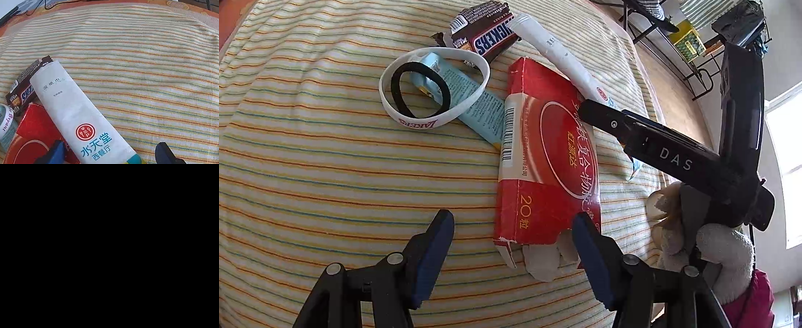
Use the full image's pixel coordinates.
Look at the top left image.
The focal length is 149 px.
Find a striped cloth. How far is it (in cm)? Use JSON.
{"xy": [180, 84], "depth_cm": 15.2}
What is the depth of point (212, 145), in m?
0.116
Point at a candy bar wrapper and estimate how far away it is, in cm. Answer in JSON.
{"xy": [22, 92], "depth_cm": 17.1}
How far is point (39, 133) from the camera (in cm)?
12.8
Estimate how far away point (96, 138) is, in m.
0.107
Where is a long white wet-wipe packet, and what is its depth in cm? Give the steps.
Pixel: (98, 142)
Edge pixels: (81, 163), (119, 133)
Span in the image = sqrt((119 - 81)**2 + (163 - 133)**2) = 48 px
Real span ~ 3.6 cm
Depth = focal length * real span / span in the image = 149 * 3.6 / 48 = 11.2 cm
